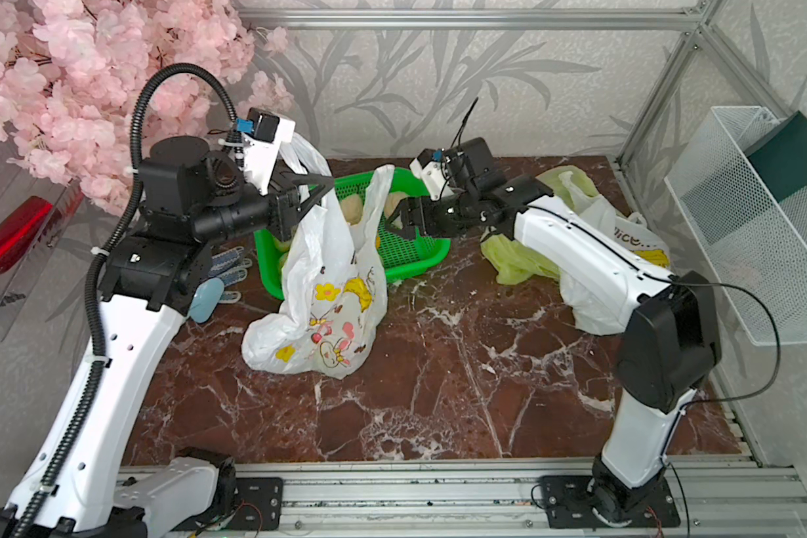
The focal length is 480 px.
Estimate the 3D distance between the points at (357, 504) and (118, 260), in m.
0.561
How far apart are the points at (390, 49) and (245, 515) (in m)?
0.892
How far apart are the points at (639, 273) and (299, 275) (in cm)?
41.0
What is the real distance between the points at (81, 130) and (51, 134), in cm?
4.1
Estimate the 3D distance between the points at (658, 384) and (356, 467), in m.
0.519
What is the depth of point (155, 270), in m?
0.452
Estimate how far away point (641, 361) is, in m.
0.489
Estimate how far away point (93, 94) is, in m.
0.652
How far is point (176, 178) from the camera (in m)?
0.458
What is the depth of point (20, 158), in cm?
57.6
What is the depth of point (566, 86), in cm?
112.0
